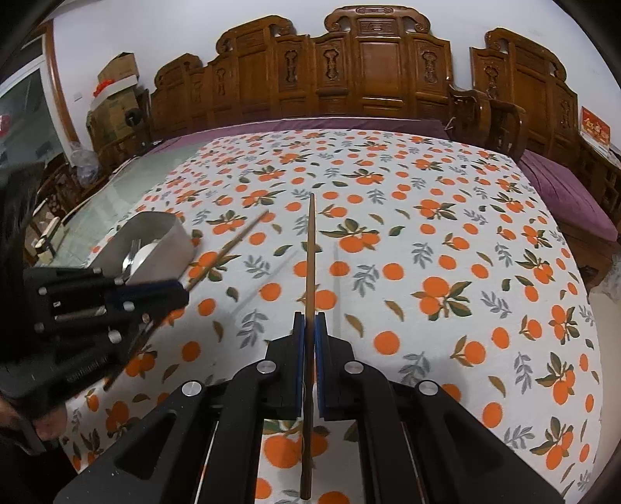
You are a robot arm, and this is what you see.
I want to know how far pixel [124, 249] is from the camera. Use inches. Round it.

11 inches.

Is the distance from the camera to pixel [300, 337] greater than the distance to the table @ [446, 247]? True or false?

False.

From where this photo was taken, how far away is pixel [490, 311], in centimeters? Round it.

17 centimeters.

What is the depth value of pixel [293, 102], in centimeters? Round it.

107 centimeters.

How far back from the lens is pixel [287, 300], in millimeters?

216 millimeters.

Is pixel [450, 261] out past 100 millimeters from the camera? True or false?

True.

